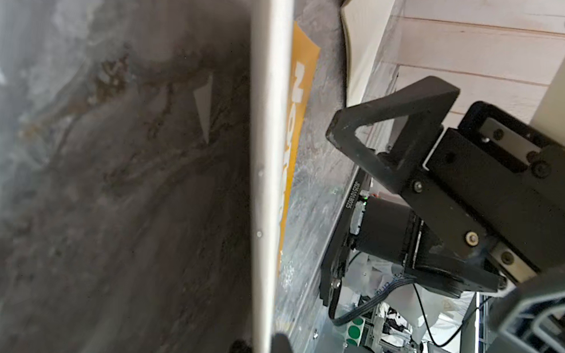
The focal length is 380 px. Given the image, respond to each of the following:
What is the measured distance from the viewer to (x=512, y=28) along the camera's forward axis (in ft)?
1.90

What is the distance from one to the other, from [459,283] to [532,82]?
0.39 meters

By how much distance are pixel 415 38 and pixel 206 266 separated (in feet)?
2.00

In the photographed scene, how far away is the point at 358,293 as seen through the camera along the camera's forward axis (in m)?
0.51

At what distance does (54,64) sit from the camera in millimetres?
63

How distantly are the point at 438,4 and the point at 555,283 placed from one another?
0.58 meters

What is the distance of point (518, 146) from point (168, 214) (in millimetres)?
176

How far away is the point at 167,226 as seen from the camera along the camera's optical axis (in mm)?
109

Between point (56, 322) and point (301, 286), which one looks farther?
point (301, 286)

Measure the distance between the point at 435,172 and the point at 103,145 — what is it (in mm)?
193

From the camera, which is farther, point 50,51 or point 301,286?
point 301,286

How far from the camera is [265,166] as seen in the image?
0.08m

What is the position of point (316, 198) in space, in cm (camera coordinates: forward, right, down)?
(28.6, 2.4, 1.4)

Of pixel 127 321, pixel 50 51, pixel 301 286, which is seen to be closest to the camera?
pixel 50 51

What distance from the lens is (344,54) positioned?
26.0 centimetres

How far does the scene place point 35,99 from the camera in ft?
0.20

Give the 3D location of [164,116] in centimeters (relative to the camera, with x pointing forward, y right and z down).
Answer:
(9.5, -3.0, -1.4)

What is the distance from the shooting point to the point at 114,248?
9.1 cm

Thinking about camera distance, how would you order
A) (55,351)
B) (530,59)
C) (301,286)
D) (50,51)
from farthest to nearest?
(530,59) > (301,286) > (55,351) > (50,51)

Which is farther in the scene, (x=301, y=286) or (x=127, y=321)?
(x=301, y=286)

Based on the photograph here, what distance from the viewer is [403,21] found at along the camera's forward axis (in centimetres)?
59.6

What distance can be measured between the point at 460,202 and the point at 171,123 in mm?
172

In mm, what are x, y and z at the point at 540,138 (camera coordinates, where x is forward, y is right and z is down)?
(193, 124, -18)
